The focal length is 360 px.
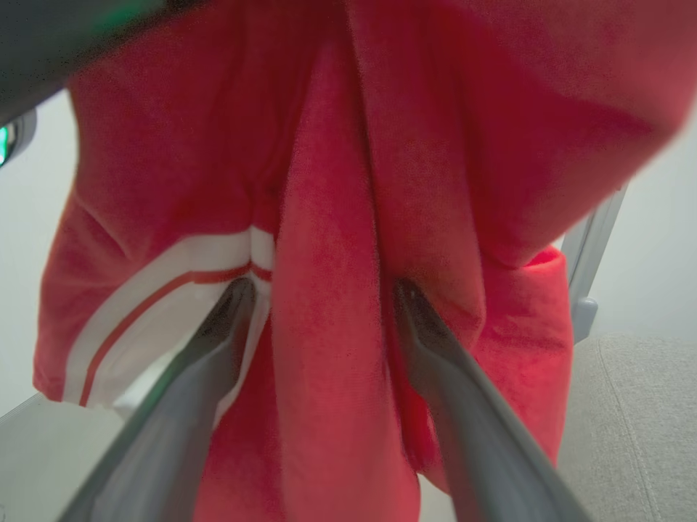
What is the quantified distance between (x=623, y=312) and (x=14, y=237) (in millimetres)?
1171

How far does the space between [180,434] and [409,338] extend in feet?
0.180

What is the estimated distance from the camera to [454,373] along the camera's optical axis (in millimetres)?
78

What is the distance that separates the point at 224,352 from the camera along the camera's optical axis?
0.080 m

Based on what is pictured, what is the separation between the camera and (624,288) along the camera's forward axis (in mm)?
744

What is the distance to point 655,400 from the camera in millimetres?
368

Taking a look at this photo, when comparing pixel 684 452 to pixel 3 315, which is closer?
pixel 684 452

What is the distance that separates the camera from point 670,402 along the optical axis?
0.360 meters

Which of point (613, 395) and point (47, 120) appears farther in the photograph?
point (47, 120)

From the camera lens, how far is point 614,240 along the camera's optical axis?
719 millimetres

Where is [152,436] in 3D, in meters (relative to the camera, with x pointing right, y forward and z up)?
(-0.034, 0.059, -0.031)

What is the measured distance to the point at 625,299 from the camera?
0.750 metres

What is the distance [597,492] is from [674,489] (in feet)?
0.182

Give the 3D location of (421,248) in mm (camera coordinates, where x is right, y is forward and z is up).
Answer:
(20, 100, 3)

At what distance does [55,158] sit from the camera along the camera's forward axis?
0.603m

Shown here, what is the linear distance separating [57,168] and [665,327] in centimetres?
121.6

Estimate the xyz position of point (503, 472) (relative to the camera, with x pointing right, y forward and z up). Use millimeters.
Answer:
(25, 60, -35)

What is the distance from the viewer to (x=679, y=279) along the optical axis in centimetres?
70.9

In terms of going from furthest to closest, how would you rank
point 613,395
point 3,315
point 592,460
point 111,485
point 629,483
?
point 3,315 > point 613,395 > point 592,460 > point 629,483 > point 111,485

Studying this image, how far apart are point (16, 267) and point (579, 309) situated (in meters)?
1.096

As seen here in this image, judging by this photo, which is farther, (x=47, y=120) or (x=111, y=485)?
(x=47, y=120)

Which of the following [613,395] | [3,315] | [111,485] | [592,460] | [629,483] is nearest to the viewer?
[111,485]
